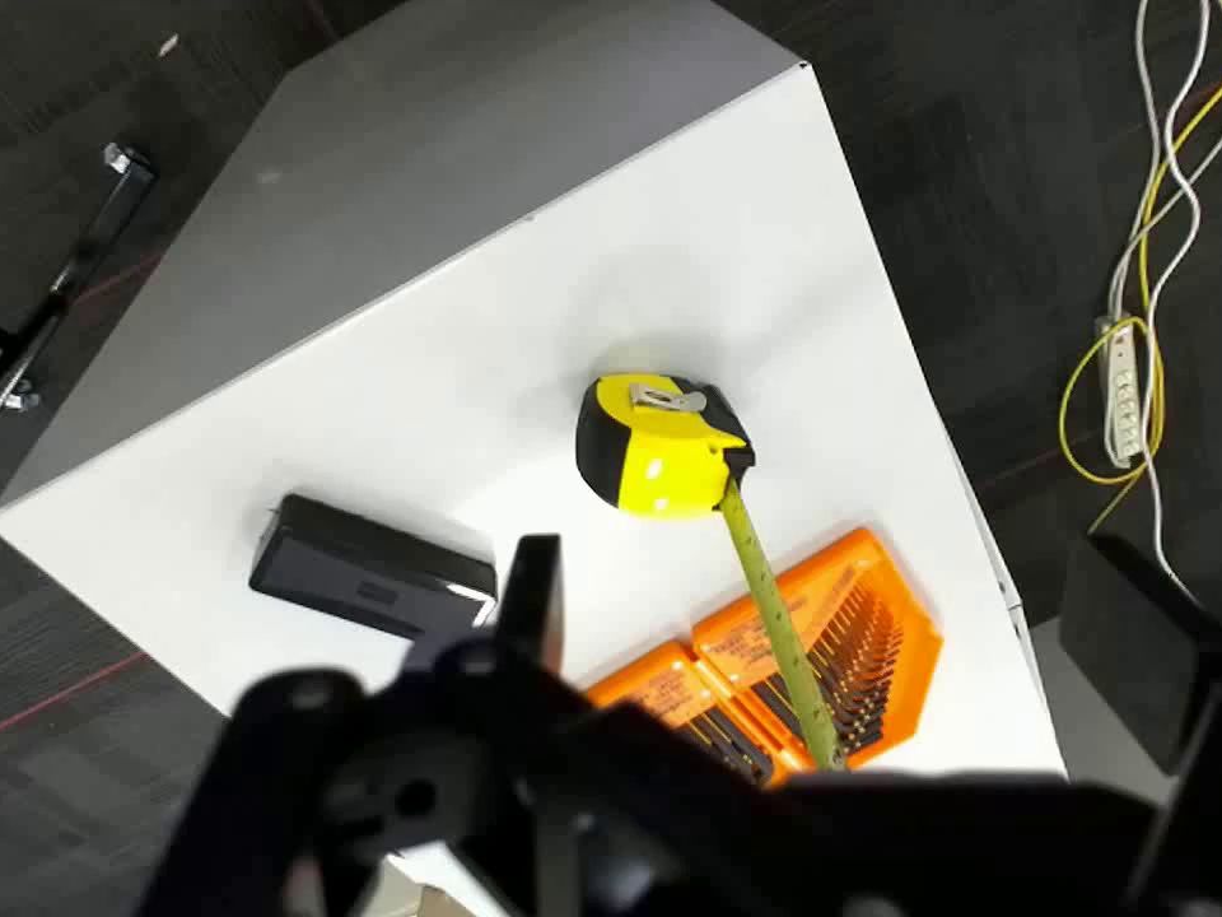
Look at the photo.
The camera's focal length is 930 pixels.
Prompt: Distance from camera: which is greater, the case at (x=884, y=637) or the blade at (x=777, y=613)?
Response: case

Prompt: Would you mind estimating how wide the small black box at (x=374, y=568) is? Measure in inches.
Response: 2.1

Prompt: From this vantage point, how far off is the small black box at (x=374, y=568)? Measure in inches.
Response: 19.2

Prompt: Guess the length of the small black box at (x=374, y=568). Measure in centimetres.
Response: 11.9

